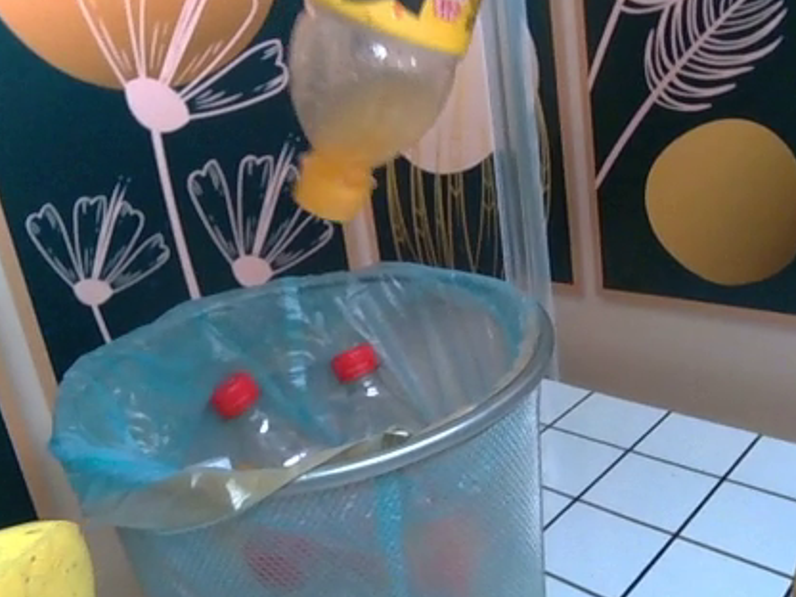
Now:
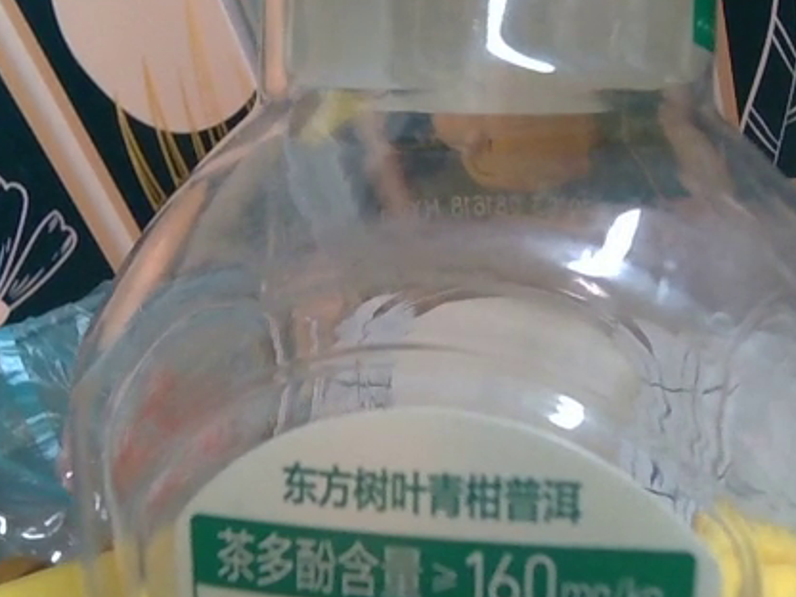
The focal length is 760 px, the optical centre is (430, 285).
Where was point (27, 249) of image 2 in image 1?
[297, 231]
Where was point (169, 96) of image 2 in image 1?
[428, 143]
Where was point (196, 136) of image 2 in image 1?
[438, 178]
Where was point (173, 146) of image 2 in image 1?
[419, 181]
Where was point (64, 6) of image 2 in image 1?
hidden
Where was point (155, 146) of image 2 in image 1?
[407, 178]
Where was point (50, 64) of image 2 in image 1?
hidden
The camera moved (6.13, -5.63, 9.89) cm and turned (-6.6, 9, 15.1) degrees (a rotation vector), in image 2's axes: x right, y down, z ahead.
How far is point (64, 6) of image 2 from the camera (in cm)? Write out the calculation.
Match in image 1: hidden, so can't triangulate
Estimated depth: about 62.9 cm
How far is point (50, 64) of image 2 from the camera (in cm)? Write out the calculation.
Match in image 1: hidden, so can't triangulate
Estimated depth: about 61.9 cm
